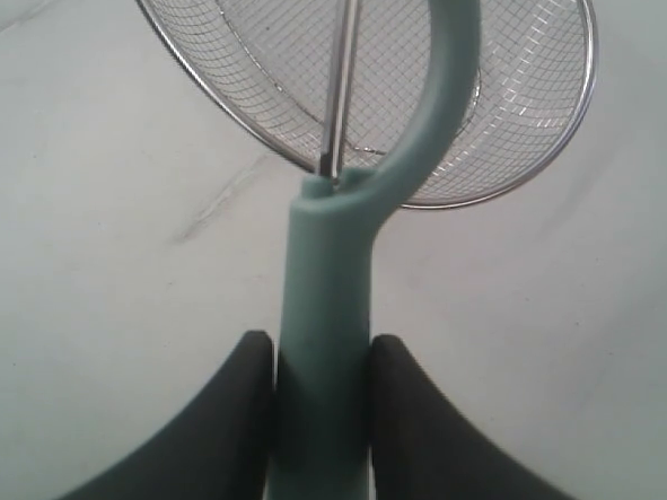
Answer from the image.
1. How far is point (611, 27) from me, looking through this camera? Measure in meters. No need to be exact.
0.37 meters
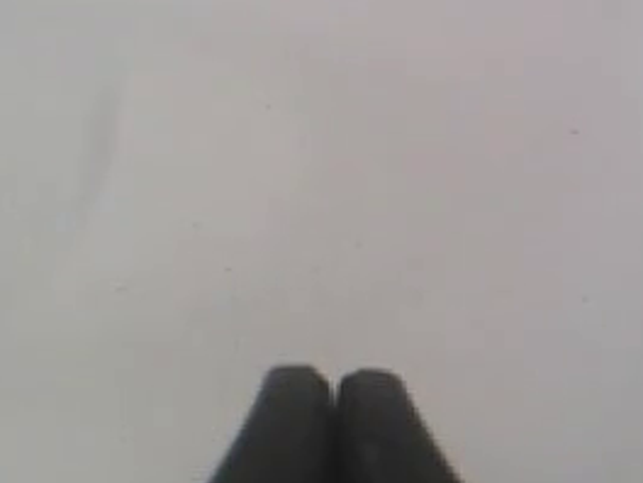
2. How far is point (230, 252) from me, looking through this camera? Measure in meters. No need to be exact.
0.37 meters
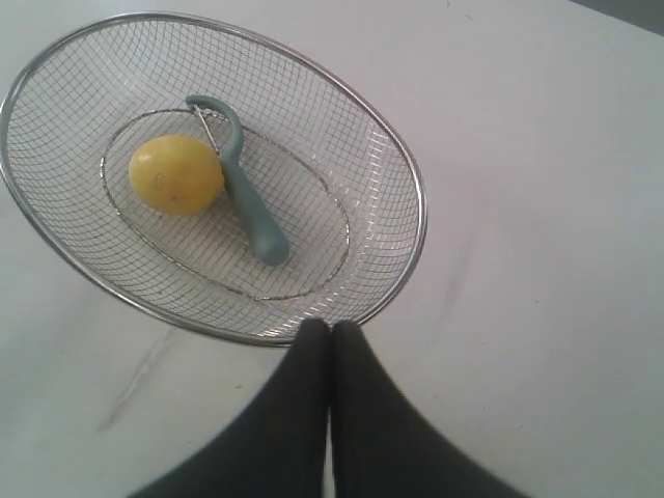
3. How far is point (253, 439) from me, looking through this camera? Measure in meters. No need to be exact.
0.07 meters
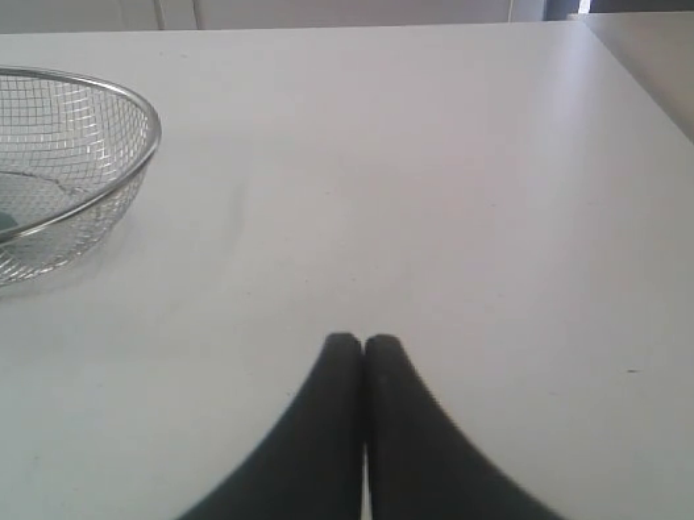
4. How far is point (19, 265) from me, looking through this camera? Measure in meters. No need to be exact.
0.34 meters
